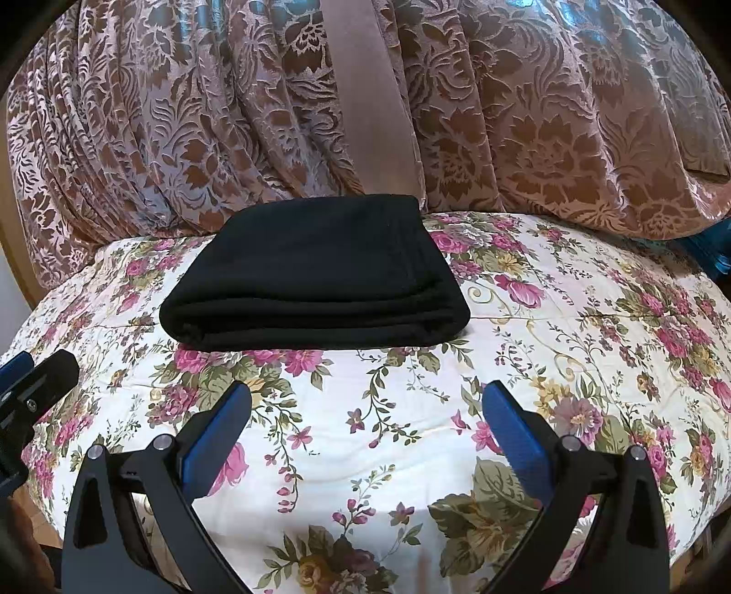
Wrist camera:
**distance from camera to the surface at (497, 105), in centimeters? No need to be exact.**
35

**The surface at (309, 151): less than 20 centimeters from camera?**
no

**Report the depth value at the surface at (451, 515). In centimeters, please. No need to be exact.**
13

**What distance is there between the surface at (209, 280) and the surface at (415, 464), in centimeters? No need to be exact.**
24

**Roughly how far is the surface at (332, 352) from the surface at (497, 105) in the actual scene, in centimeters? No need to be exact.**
47

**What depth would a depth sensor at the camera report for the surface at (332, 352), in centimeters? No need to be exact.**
25

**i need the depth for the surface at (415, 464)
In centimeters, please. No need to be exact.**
16

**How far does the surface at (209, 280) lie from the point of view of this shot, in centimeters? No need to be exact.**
24

